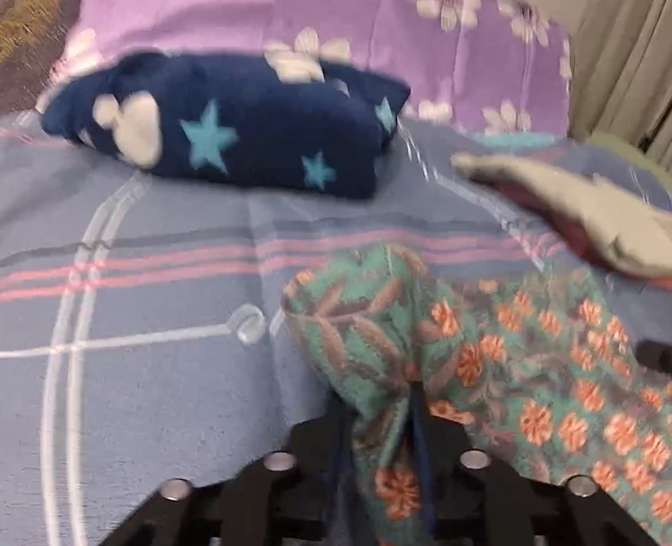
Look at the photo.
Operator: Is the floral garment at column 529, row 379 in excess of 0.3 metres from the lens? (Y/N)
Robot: N.
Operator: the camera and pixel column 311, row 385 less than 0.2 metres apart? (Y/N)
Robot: Y.
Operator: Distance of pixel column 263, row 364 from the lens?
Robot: About 0.148 metres.
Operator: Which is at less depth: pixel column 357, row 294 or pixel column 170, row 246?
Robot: Pixel column 357, row 294.
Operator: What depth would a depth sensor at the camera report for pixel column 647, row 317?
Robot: About 0.218 metres.
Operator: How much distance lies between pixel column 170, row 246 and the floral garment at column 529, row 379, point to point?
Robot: About 0.206 metres.
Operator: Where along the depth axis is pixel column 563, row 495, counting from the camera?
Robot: About 0.055 metres.
